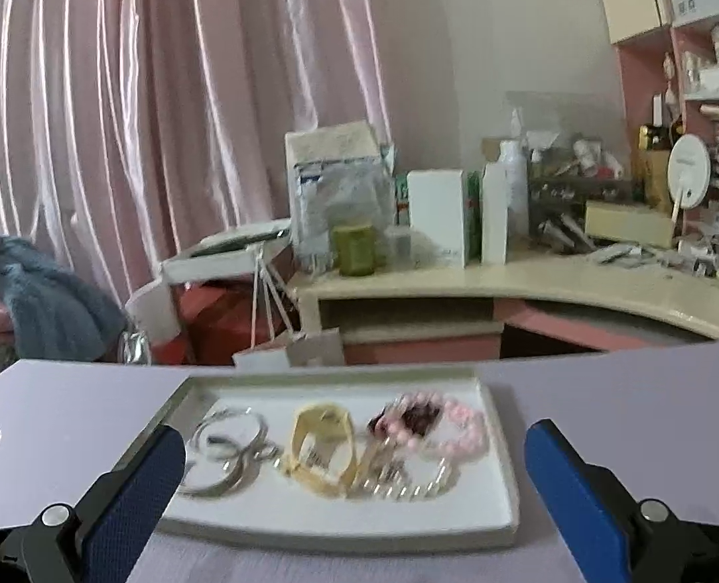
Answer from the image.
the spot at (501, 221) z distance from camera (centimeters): 75.7
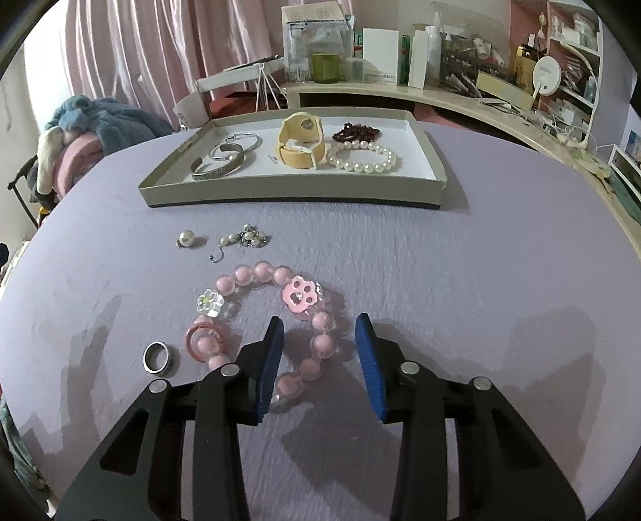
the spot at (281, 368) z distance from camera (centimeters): 11.5
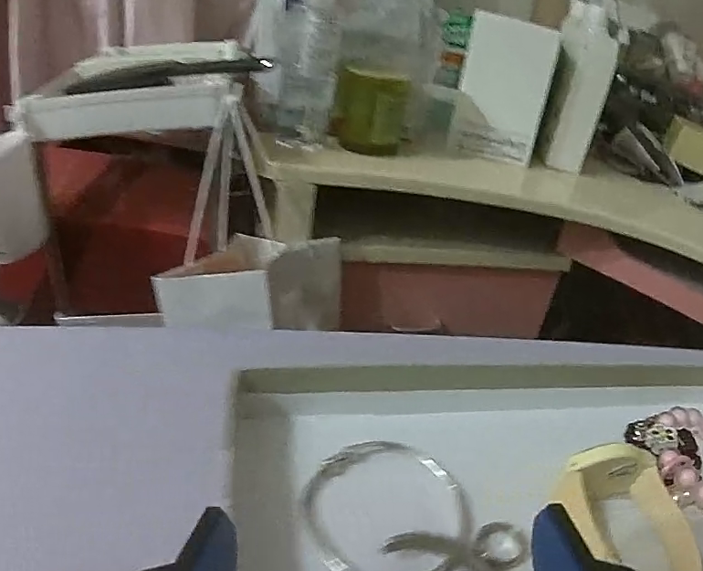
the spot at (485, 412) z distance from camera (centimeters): 27.4
